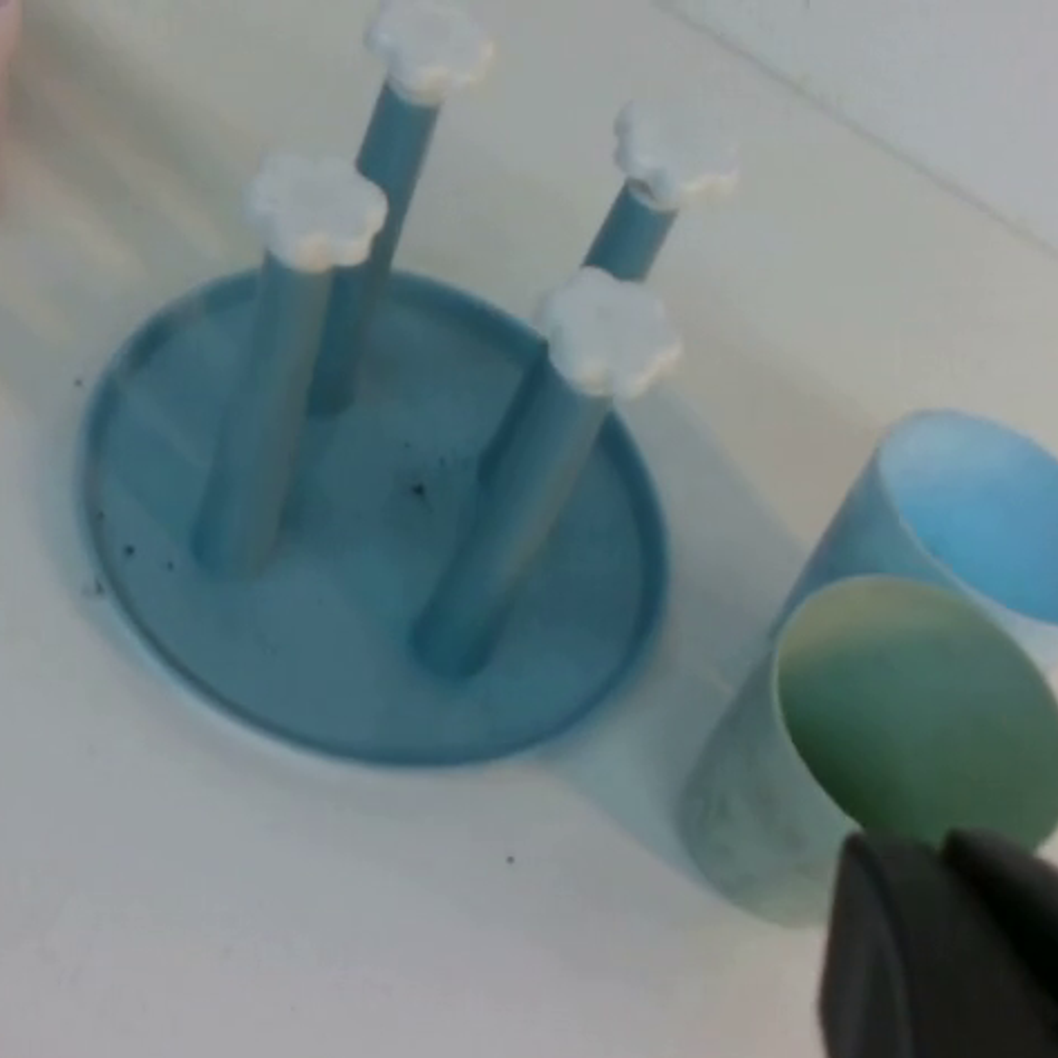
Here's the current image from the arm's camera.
more remote of the white flower cap at <316, 213> and the pale mint-green cup at <893, 714> - The pale mint-green cup.
distance camera to the light blue cup at <958, 504> - 396 millimeters.
the white flower cap at <316, 213> grip opening - 28 millimeters.
